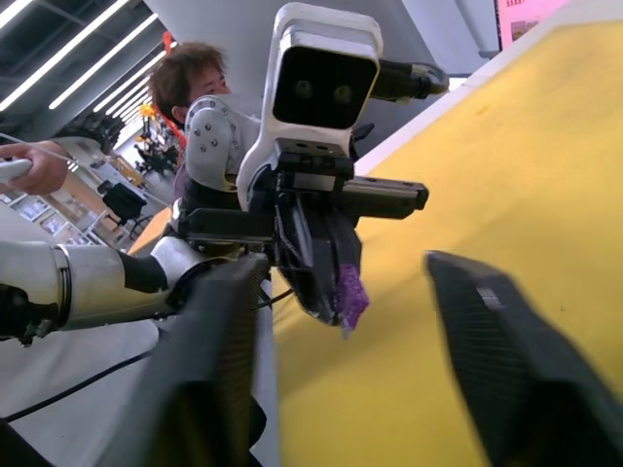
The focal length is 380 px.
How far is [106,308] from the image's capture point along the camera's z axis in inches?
11.96

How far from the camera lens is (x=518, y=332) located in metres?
0.07

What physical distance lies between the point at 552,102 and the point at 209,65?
74.6cm

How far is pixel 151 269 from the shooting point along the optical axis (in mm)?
335

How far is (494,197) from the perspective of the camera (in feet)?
1.18

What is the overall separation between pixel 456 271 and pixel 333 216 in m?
0.09

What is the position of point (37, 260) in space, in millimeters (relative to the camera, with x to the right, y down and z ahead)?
(-198, 22, 275)

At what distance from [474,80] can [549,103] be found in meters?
0.24

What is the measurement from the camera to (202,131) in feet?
0.92

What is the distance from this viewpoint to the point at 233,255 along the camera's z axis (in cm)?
35.8

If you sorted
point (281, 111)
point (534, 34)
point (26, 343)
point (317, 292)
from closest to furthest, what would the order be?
1. point (317, 292)
2. point (281, 111)
3. point (26, 343)
4. point (534, 34)

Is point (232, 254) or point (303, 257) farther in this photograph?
point (232, 254)

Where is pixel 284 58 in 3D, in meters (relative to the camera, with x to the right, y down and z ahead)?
(-0.011, -0.072, 0.159)

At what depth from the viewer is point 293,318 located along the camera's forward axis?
16.55 inches

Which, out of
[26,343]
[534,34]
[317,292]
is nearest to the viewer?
[317,292]

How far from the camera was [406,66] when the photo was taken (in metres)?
0.18

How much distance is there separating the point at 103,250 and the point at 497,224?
338 mm

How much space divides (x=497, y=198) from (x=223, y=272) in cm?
33.3

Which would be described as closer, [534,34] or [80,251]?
[80,251]

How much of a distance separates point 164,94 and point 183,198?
2.243 ft

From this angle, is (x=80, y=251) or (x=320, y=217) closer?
(x=320, y=217)

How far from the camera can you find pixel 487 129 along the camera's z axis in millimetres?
471

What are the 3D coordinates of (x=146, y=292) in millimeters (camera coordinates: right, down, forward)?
(-141, 53, 326)
